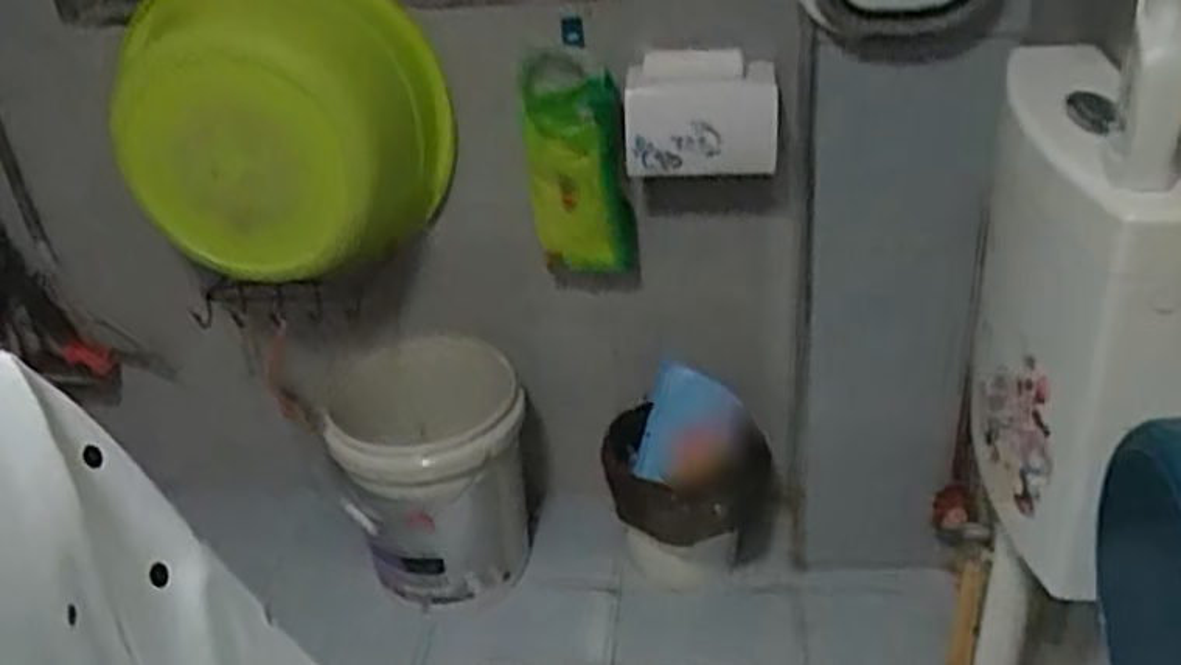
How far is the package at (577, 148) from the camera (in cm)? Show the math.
Edge pixels: (562, 49), (589, 272)
Physical size ≈ 33.5 cm
Apparent size = √((589 - 562)² + (272 - 49)²) = 225 px
Focal length ≈ 1070 px
Distance = focal length · physical size / apparent size = 1070 · 33.5 / 225 = 159.3 cm
